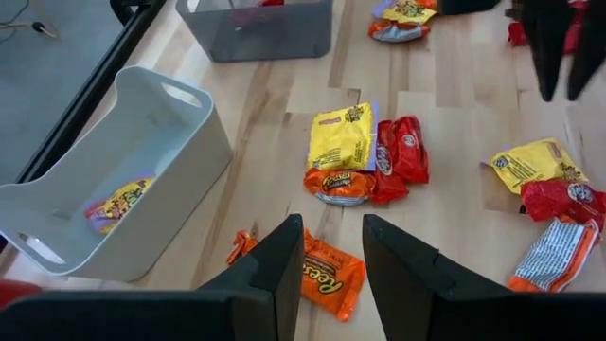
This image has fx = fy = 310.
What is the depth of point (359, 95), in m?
0.375
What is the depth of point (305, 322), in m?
0.261
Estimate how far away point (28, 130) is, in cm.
171.3
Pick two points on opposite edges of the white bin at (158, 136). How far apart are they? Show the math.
Real size ≈ 19.4 cm
Edges: (37, 263), (210, 97)
Apparent size = √((210 − 37)² + (263 − 97)²) = 240 px
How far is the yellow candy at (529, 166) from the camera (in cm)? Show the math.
Real size ≈ 6.6 cm
Edges: (496, 172), (570, 159)
Apparent size = √((570 − 496)² + (172 − 159)²) = 75 px
Distance = focal length × real size / apparent size = 310 × 6.6 / 75 = 27.3 cm
